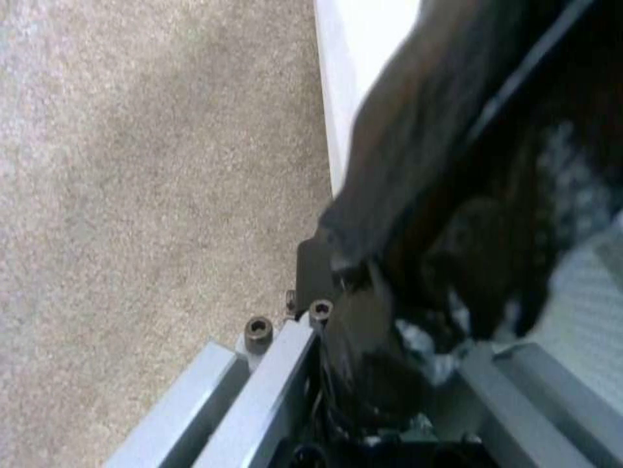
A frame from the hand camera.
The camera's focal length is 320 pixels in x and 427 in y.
The distance from the camera to the spot at x=89, y=102 is 0.22 m.
The actual distance between the spot at x=190, y=428 and the spot at x=361, y=436 is close to 0.04 m.
Relative to the camera, the spot at x=361, y=436 sits at a depth of 0.08 m.
Seen from the camera, the spot at x=34, y=325 lies at a depth of 0.21 m.
